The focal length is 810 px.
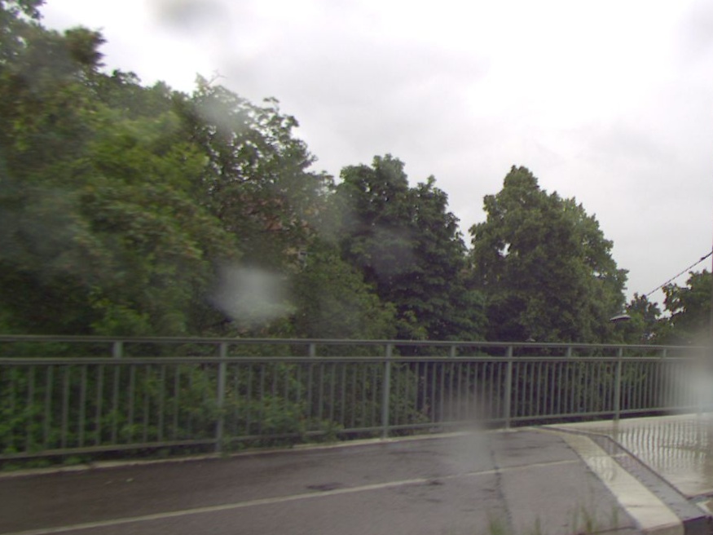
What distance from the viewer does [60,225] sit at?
8405 millimetres

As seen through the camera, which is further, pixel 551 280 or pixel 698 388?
pixel 551 280

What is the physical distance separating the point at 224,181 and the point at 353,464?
7855mm

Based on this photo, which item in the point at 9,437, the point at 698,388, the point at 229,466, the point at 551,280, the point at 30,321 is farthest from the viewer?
the point at 551,280

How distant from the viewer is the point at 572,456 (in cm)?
865

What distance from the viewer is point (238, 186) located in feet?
53.2

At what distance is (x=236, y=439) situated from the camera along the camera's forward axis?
29.2 ft

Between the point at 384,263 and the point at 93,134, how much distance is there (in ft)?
85.9

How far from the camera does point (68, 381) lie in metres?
8.14

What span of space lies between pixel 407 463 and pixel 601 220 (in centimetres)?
6184

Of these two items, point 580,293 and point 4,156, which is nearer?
point 4,156

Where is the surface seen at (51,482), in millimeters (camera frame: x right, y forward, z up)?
(-2696, 7535, -1866)

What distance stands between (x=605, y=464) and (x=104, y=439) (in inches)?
201

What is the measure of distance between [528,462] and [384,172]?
30.6 m

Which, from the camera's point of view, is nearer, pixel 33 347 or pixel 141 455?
pixel 33 347

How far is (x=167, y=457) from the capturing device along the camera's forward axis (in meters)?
8.38

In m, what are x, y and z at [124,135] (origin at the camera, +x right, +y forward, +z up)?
(-2.69, 10.15, 1.47)

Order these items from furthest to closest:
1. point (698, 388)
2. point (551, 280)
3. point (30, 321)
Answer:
point (551, 280), point (698, 388), point (30, 321)

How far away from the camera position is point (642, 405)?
1277 centimetres

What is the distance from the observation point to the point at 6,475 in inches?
295

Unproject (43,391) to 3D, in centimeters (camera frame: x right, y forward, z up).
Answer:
(-294, 808, -114)

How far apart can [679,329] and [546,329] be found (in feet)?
42.0

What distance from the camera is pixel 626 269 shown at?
65486 millimetres
